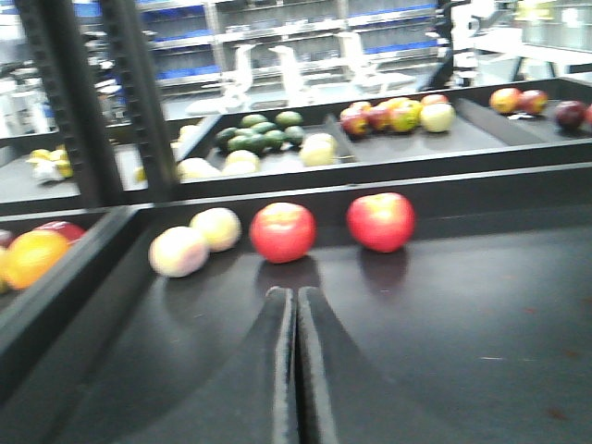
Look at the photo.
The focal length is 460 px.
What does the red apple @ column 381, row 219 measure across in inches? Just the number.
4.0
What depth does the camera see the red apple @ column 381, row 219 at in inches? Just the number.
27.0
